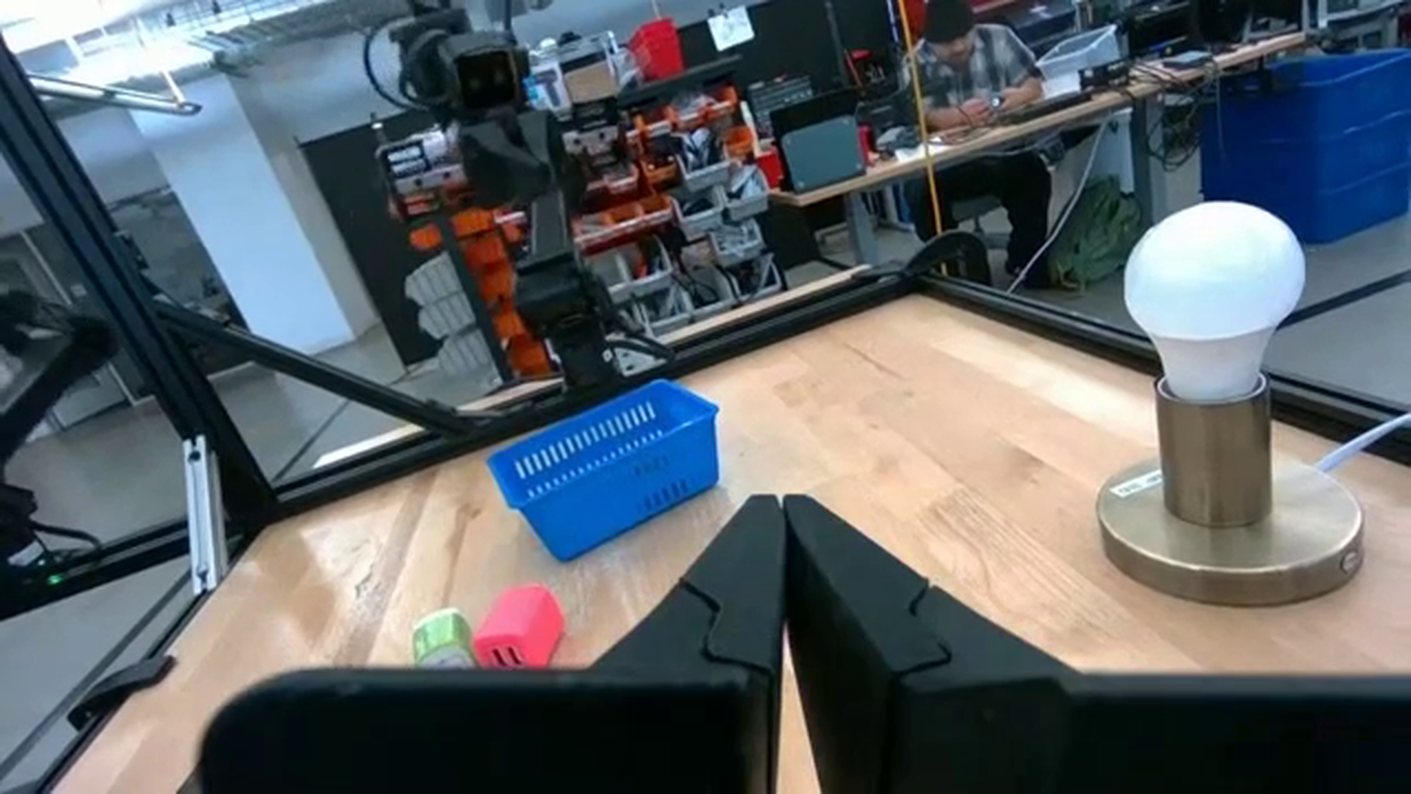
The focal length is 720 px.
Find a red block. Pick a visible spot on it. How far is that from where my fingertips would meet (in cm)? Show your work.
Where the fingertips would meet: pixel (779, 522), depth ≈ 10.9 cm
Red block: pixel (521, 627), depth ≈ 37.0 cm
Forward = object depth - fingertip depth = 37.0 - 10.9 = 26.1 cm
Right of the fingertips ≈ -10.8 cm
Down from the fingertips ≈ 9.9 cm
Total distance = √(forward² + right² + down²) = √(26.1² + (-10.8)² + 9.9²) = 29.9 cm
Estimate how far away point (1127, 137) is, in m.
2.580
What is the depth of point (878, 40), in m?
3.612
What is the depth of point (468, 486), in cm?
65.1
